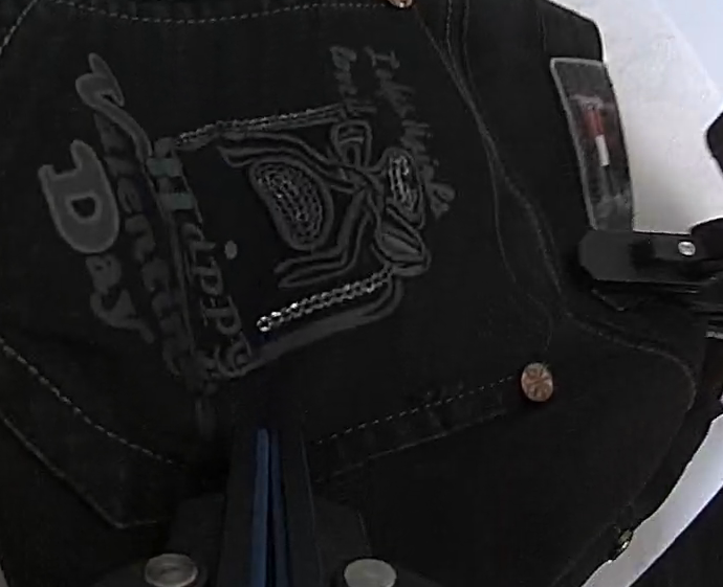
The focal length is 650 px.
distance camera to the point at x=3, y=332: 0.111 m
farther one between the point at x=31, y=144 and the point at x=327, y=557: the point at x=31, y=144
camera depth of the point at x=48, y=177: 0.121 m
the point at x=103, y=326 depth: 0.119 m
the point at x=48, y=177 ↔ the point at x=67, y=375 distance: 0.042 m
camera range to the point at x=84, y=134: 0.127 m
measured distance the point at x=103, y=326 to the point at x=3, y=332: 0.020 m
